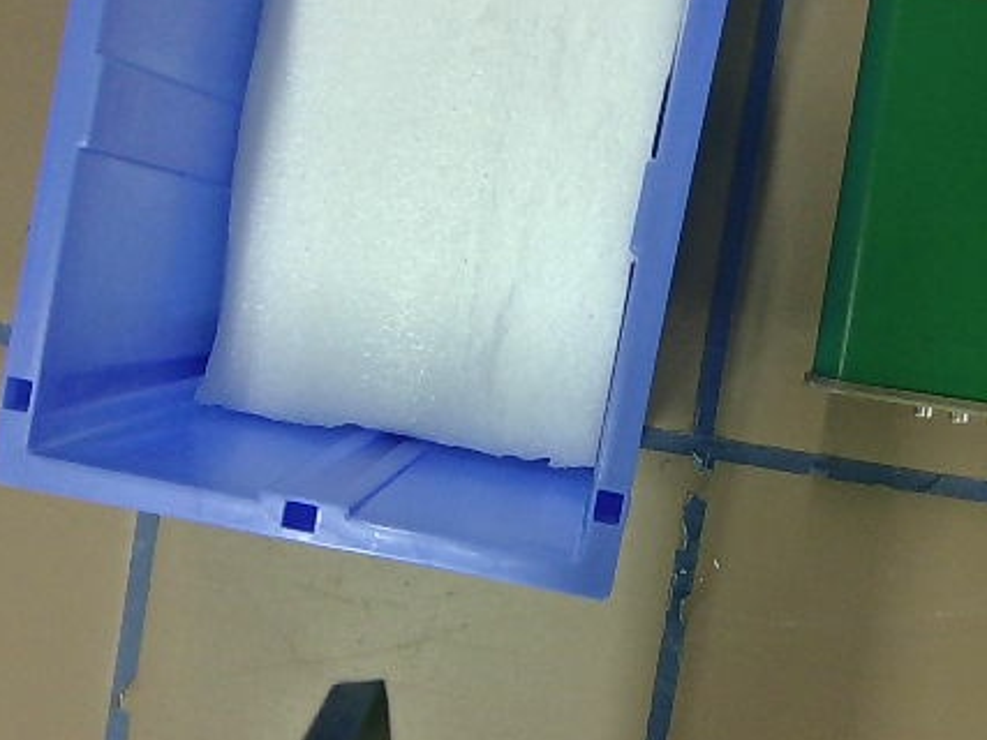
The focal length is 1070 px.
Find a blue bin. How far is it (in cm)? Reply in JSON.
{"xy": [102, 424], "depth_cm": 37.4}
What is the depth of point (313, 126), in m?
0.440
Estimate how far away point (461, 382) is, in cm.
44.2
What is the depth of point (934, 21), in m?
0.396
